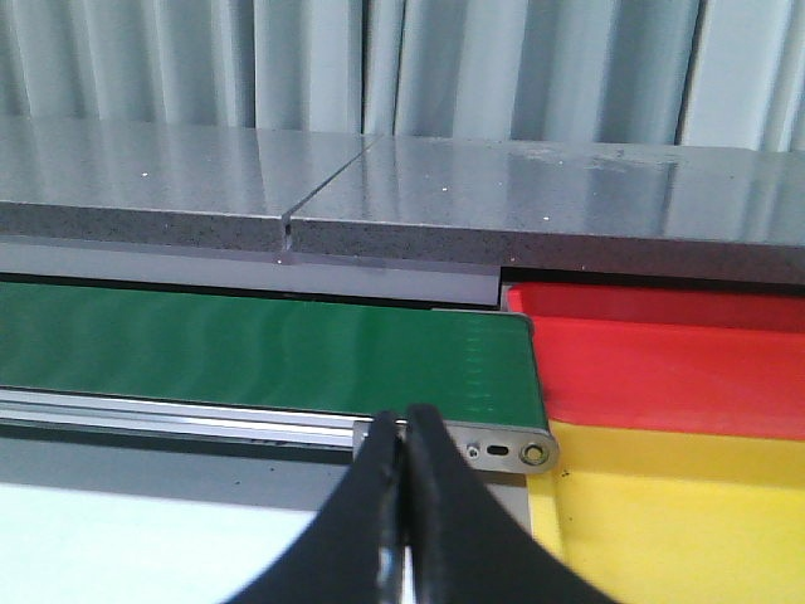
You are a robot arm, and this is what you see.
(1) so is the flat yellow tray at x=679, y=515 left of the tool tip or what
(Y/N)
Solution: N
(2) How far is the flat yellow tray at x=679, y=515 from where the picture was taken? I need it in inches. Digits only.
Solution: 14.7
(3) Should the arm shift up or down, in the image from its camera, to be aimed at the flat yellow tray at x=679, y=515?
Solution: down
